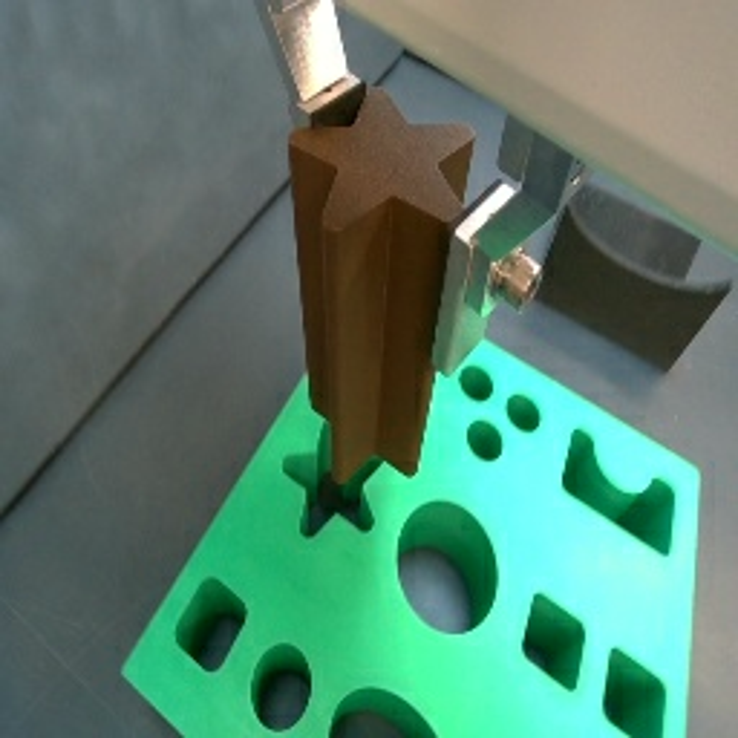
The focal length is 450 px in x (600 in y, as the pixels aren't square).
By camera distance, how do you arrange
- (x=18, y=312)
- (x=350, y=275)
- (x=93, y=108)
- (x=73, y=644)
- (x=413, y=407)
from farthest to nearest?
(x=93, y=108), (x=18, y=312), (x=73, y=644), (x=413, y=407), (x=350, y=275)

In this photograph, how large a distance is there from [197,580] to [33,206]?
0.216 metres

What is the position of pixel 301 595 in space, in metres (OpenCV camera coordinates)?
(-0.029, 0.082, 0.220)

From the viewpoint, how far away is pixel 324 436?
27.4 centimetres

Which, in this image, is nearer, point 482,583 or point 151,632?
point 151,632

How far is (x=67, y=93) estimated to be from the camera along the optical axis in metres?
0.306

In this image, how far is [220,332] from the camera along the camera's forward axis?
0.355 metres

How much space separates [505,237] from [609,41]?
4.4 cm

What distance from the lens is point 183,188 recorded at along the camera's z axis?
0.367 metres

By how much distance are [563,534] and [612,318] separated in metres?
0.192

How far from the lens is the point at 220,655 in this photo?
245 millimetres

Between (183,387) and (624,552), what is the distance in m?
0.293

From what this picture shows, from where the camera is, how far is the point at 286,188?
448 millimetres

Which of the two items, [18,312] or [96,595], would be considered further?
[18,312]

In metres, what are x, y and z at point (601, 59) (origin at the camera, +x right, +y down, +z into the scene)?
(0.033, -0.032, 0.062)

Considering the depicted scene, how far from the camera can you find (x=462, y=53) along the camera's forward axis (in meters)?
0.074

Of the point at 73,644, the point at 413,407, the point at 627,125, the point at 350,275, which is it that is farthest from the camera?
the point at 73,644

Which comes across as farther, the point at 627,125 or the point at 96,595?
the point at 96,595

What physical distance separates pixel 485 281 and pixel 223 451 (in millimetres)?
244

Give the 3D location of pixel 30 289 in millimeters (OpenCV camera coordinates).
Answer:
(-211, -40, 286)

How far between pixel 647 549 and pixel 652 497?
1.65 inches

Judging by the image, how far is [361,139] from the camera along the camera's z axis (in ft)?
0.421

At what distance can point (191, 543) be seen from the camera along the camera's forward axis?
277 mm
